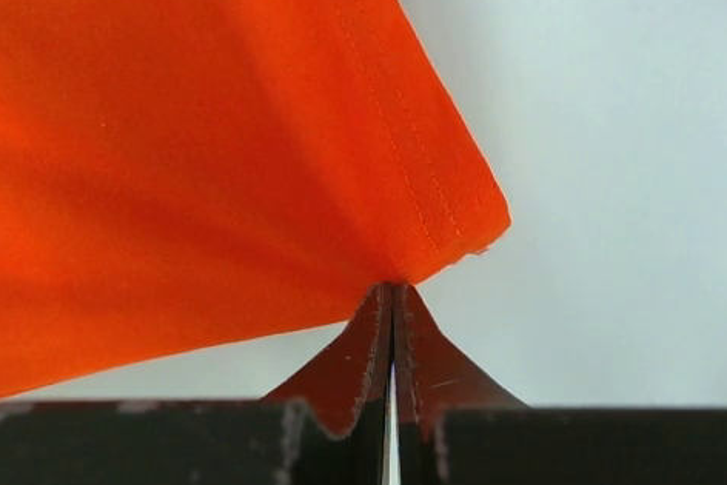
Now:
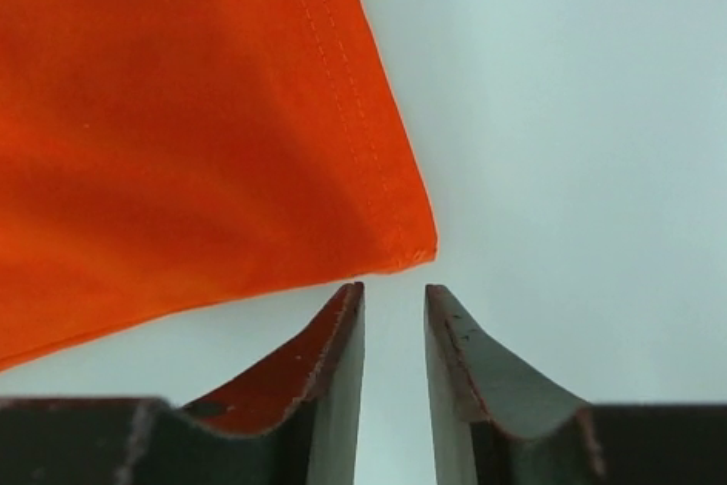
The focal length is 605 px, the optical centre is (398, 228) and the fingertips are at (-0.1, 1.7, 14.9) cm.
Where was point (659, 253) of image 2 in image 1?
[678, 267]
